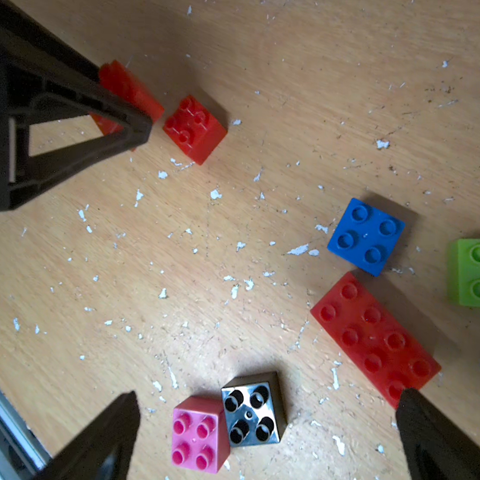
Suppose the pink brick at pixel [199, 421] stays put and the lego at pixel [377, 343] gets nudged toward it. Seen from the camera, does the lego at pixel [377, 343] slide right or left?
(A) right (B) left
B
Pushing the lego at pixel [377, 343] leftward: does that bring it nearer the image centre?
(A) no (B) yes
B
Is it wrong to say the pink brick at pixel [199, 421] isn't to the right of the blue brick at pixel [368, 230]?
(A) yes (B) no
B
Were the blue brick at pixel [368, 230] dragged directly away from the gripper, would it drift left or right in this view?
(A) right (B) left
A
